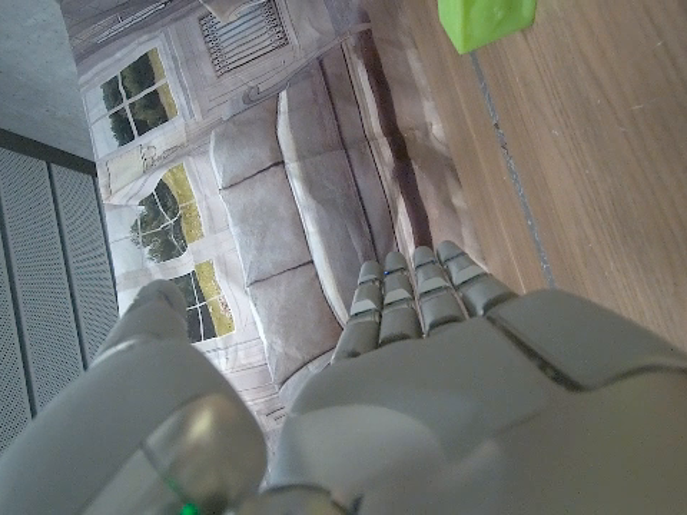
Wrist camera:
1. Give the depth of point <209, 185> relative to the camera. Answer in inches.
About 26.3 inches.
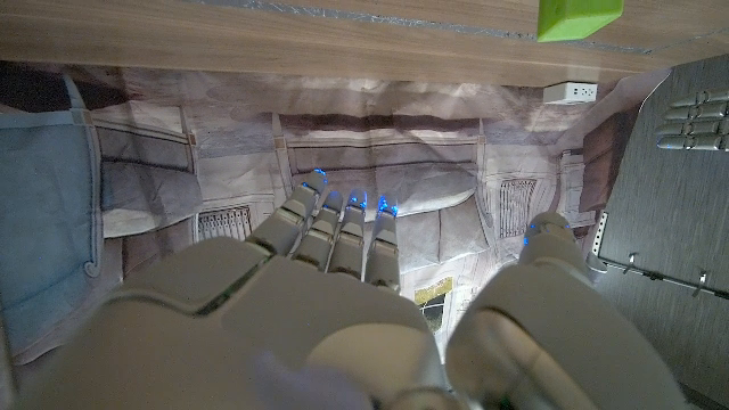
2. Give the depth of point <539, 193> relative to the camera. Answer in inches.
About 33.9 inches.
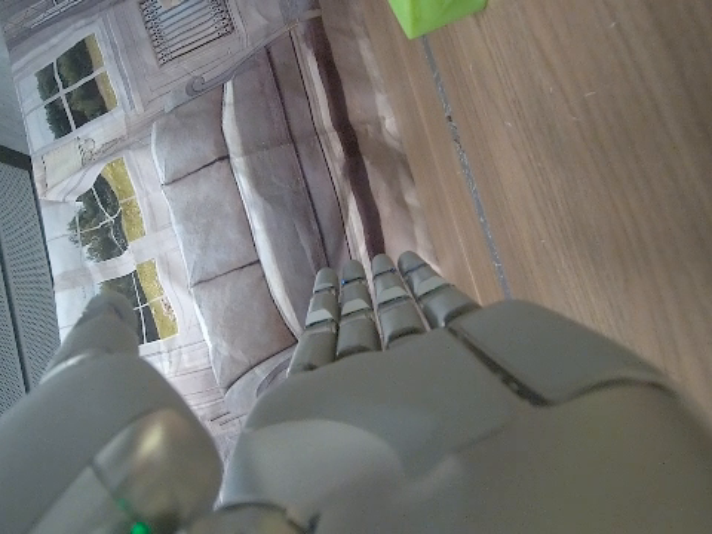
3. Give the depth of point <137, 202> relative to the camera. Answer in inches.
About 23.8 inches.
